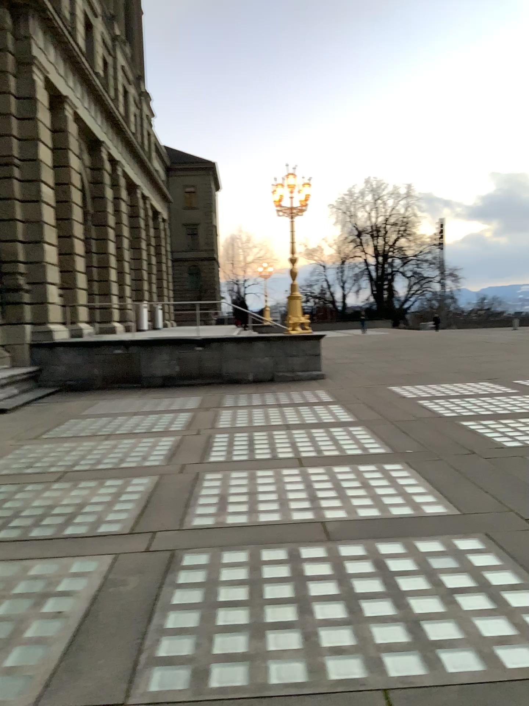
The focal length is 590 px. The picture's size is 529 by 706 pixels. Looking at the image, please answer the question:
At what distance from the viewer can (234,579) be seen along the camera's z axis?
3.63 m

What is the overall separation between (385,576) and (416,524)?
0.91 meters

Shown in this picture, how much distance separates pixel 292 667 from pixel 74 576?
5.66 ft

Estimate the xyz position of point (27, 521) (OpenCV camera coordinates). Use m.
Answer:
(-1.96, 1.46, 4.91)

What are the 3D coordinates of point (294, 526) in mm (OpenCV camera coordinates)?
(240, 1384, 4496)

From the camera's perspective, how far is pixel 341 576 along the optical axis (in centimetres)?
361

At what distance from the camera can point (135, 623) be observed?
3.18 m

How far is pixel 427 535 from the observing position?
4.21 meters

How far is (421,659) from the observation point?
2.75m

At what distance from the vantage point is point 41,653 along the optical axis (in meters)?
2.92

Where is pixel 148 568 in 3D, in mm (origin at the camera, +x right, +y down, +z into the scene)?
(-754, 1464, 3875)

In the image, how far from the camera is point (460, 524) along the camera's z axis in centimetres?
438

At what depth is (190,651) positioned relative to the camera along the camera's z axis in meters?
2.91

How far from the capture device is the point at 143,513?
4930 mm
